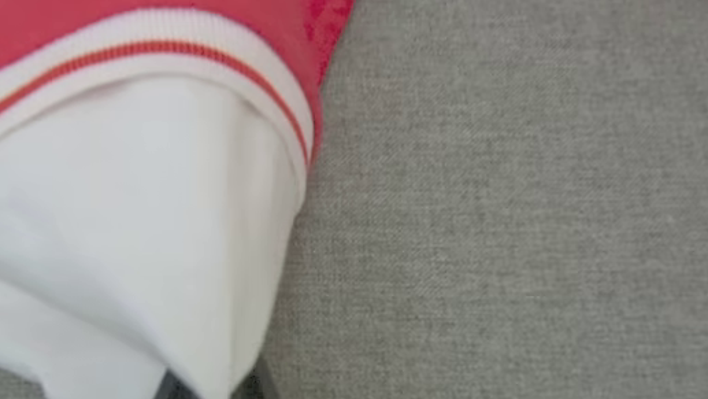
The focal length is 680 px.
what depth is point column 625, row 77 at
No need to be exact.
0.21 meters
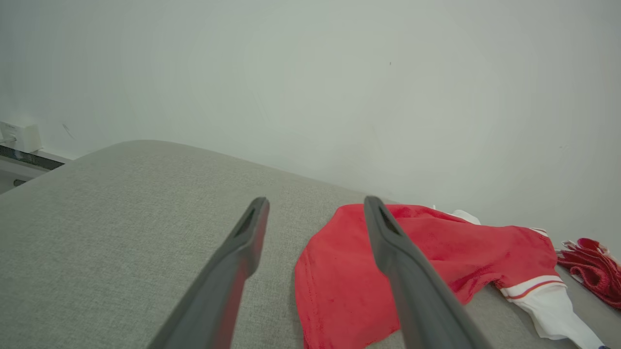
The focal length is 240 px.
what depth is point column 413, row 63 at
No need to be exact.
0.58 meters
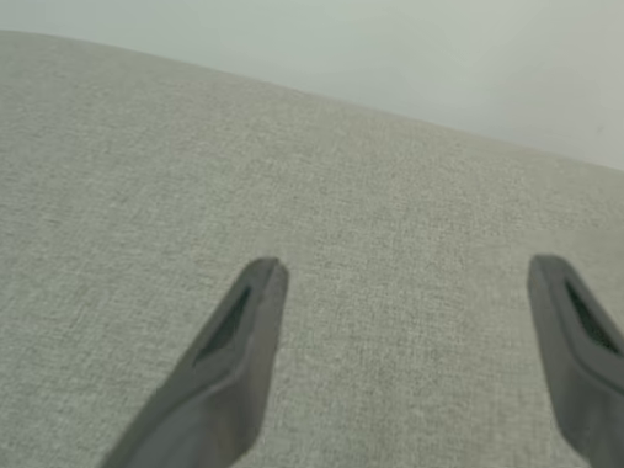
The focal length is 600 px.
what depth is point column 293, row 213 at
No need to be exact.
0.25 meters
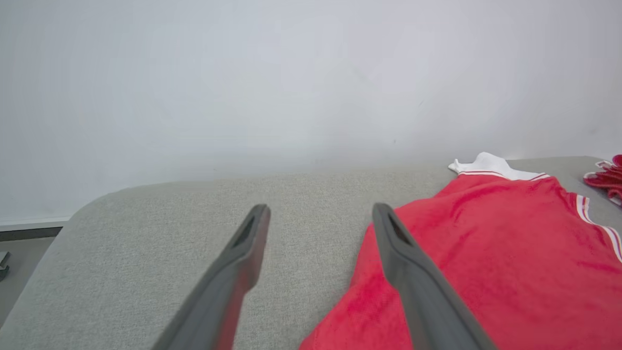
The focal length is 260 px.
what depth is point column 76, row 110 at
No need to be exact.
0.51 meters
